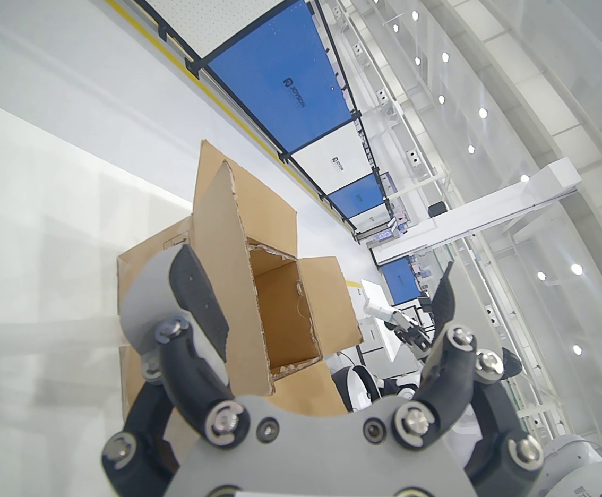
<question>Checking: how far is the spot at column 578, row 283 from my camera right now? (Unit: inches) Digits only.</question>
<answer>237.5</answer>
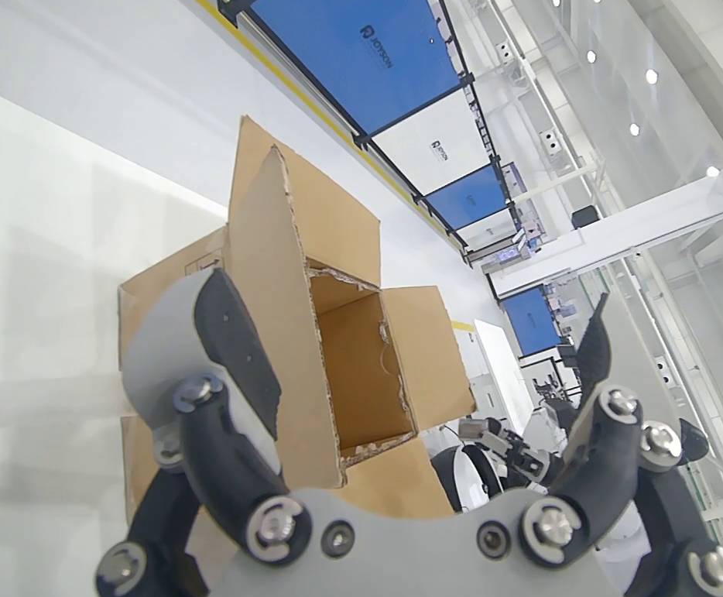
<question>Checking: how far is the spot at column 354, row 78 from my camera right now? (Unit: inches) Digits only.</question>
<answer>105.3</answer>
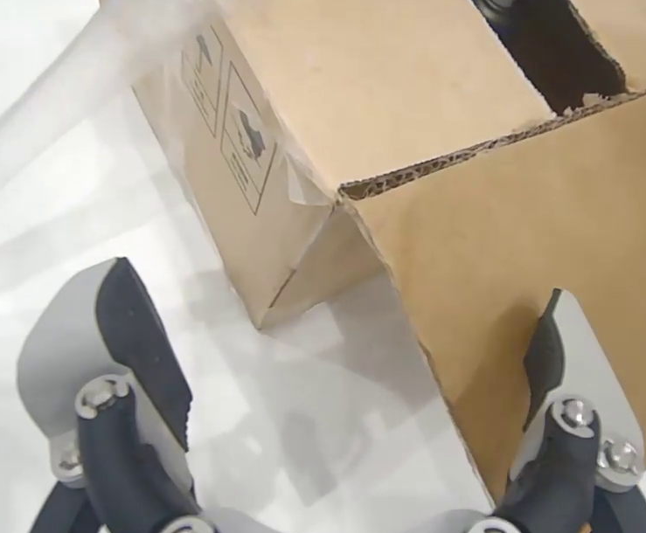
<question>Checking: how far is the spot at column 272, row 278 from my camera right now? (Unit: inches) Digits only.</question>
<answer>7.4</answer>
